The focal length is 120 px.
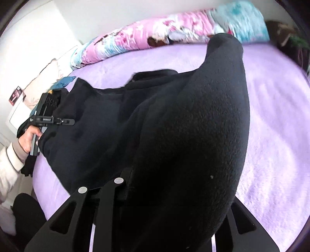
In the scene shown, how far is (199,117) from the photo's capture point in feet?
0.200

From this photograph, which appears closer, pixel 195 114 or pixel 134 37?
pixel 195 114

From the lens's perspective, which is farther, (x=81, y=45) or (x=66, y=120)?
(x=81, y=45)

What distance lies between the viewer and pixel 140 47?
0.647m

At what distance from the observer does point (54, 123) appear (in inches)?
10.79

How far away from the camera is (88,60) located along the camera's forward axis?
3.029ft

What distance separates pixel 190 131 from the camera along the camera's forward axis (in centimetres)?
6.1

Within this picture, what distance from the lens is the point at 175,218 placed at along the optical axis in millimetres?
47

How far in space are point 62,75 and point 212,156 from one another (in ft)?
5.356

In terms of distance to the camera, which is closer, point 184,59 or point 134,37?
point 184,59

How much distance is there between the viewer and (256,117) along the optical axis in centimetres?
14.4

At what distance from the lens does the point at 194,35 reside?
0.429m

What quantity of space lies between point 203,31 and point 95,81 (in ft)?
2.082

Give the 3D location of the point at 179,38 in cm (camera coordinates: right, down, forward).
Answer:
(14.1, -47.7, 48.7)

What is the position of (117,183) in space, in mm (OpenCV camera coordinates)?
(-26, 39, 79)

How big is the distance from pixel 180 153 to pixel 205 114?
0.081 ft

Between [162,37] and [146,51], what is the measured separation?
12.3 cm
